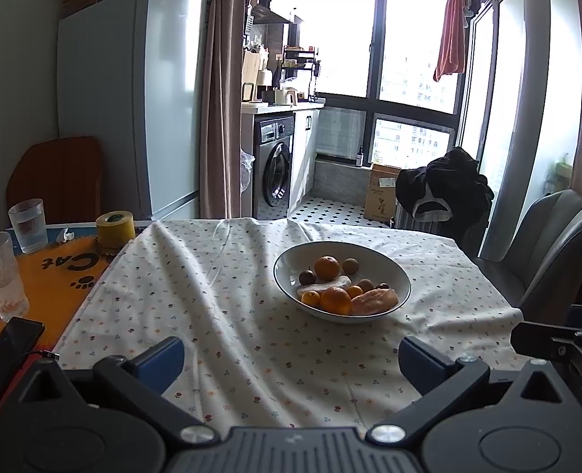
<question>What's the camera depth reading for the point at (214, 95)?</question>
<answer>About 1.2 meters.</answer>
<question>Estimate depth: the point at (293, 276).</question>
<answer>About 0.5 meters.</answer>
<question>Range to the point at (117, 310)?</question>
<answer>About 0.4 meters.</answer>
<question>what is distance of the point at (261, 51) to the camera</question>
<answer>About 2.5 meters.</answer>
